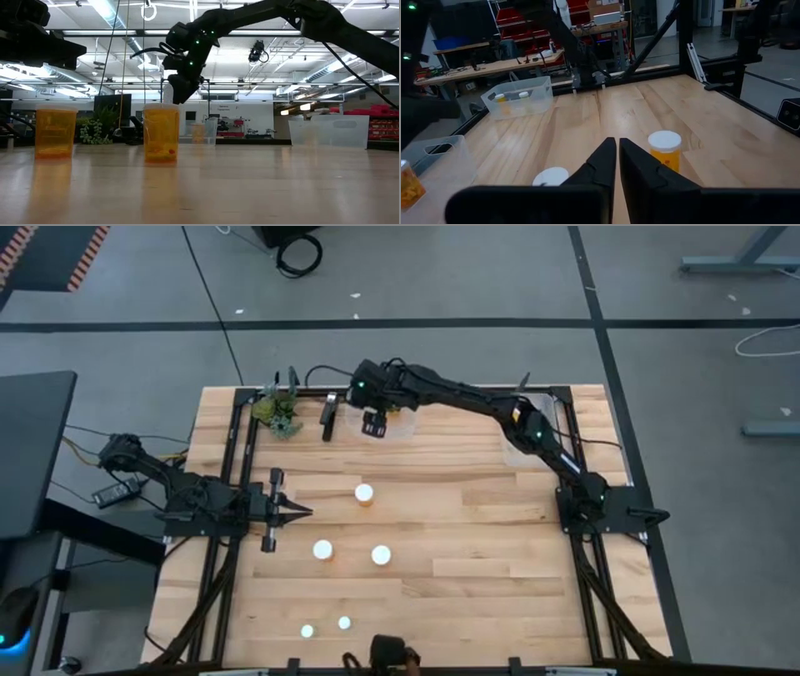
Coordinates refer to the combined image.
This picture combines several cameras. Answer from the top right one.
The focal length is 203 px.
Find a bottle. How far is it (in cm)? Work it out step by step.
Location: (664, 149)
Edges: (650, 150), (680, 151)
Span in pixels = sqrt((680 - 650)^2 + (151 - 150)^2) = 30 px
Physical span: about 4.1 cm
Depth = focal length * physical span / span in pixels = 203 * 4.1 / 30 = 27.7 cm
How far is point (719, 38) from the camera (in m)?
3.97
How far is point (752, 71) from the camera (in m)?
2.77
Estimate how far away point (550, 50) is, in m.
2.44
